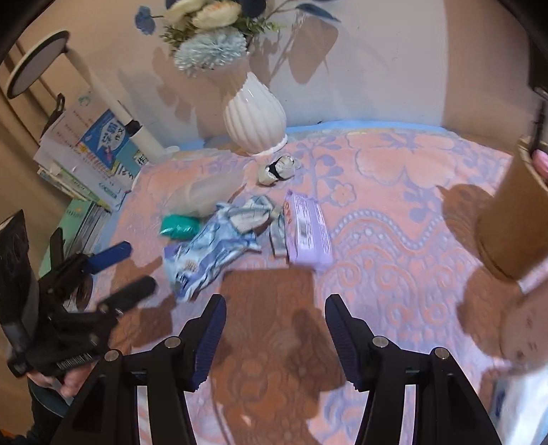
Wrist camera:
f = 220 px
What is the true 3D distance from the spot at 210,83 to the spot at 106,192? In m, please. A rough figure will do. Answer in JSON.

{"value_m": 0.36}

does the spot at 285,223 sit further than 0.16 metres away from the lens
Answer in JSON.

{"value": true}

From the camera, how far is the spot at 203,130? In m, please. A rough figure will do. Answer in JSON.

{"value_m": 0.45}

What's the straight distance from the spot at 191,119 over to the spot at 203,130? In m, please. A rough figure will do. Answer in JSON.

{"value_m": 0.04}

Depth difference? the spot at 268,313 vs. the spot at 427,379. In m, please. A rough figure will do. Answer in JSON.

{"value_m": 0.15}

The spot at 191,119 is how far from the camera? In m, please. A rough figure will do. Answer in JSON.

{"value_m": 0.43}

